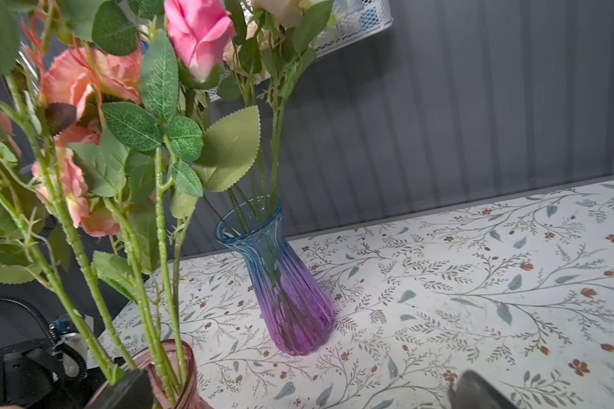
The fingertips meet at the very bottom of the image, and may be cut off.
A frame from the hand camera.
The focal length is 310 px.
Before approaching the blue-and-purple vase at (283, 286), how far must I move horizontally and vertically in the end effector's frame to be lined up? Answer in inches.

1 inch to the left, then 8 inches down

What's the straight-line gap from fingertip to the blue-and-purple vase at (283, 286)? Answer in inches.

13 inches

